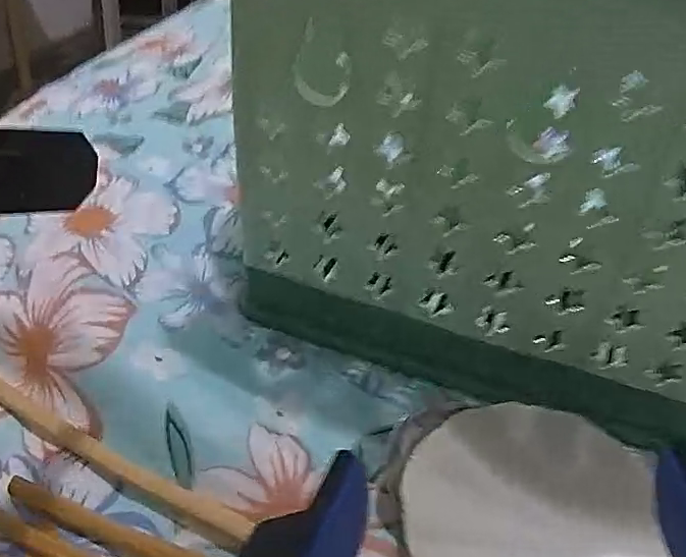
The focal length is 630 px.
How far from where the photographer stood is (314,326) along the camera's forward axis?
0.706 ft

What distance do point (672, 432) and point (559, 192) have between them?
0.10 metres

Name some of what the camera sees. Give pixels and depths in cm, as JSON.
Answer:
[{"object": "green perforated utensil holder", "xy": [546, 165], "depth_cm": 14.6}, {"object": "white spoon", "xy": [526, 521], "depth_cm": 16.0}]

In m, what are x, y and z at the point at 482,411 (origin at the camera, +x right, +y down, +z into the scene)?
(0.039, 0.038, 0.171)

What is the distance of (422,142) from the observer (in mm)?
158

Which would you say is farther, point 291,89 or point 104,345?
point 104,345

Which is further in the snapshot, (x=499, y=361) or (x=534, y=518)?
(x=499, y=361)

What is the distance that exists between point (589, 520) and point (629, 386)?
45 millimetres

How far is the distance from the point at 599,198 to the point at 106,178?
0.20m

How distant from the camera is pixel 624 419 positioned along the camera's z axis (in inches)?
7.22

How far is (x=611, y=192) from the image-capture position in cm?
14.3

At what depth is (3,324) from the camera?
0.652 feet

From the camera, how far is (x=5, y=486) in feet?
0.55

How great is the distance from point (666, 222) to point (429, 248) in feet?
0.22

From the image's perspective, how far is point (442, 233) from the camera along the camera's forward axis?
17.4 centimetres

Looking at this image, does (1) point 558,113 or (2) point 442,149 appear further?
(2) point 442,149

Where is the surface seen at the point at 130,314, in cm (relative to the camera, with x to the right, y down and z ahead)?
(-7.2, 1.1, 20.2)

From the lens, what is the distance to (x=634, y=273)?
0.15 m
